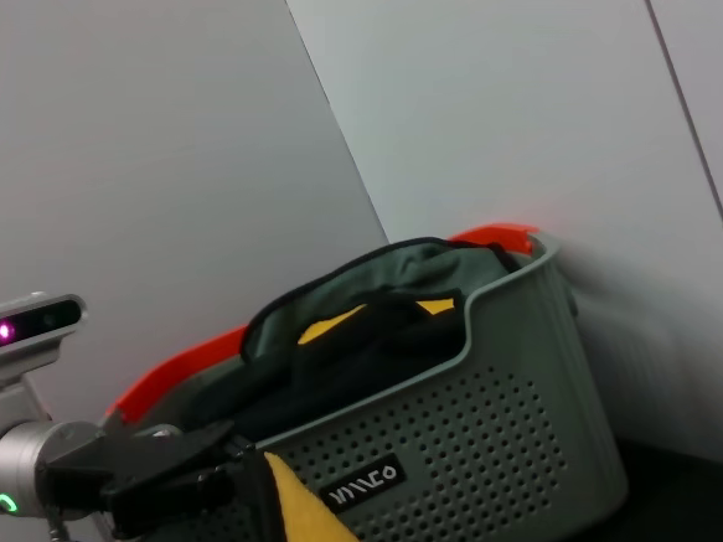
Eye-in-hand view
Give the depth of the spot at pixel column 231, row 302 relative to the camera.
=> 79.2 cm
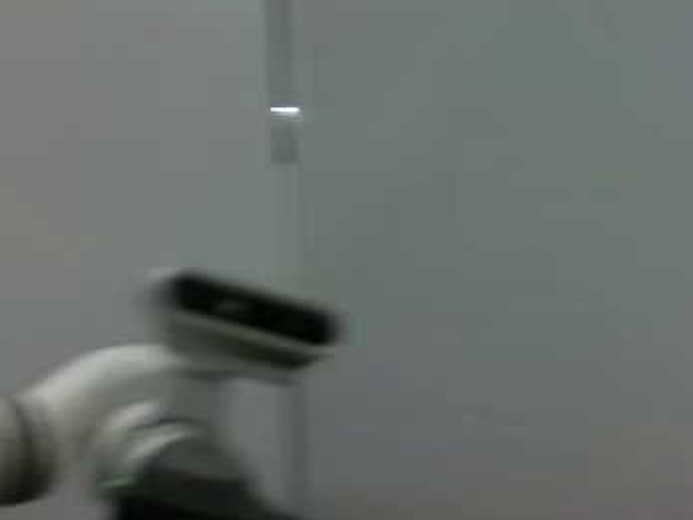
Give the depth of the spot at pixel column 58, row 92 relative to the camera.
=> 84.8 cm
